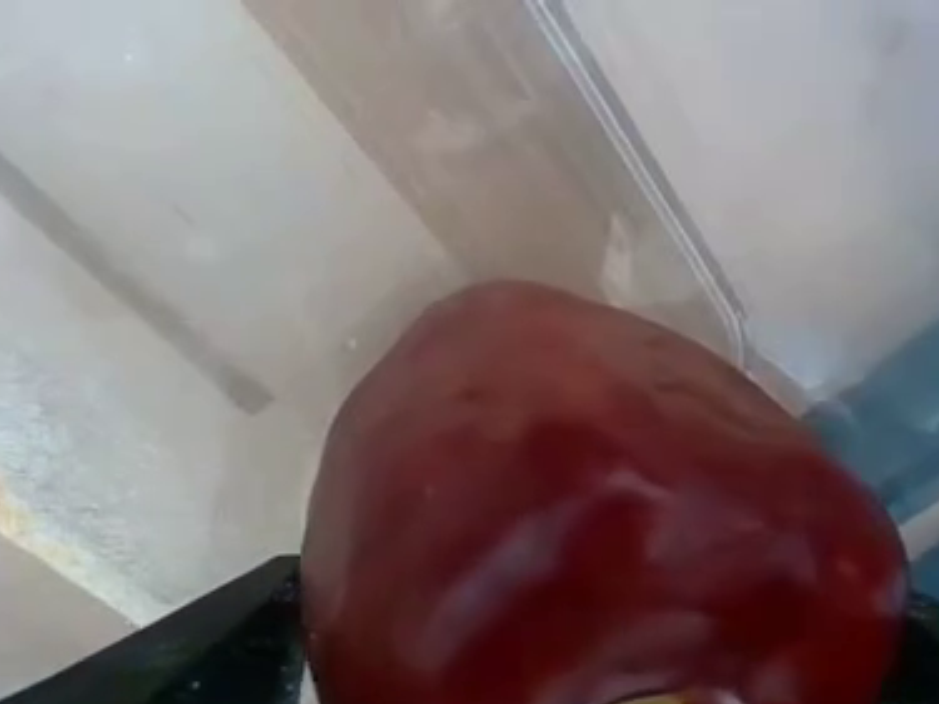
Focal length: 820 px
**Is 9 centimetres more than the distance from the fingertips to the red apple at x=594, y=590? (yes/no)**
Yes

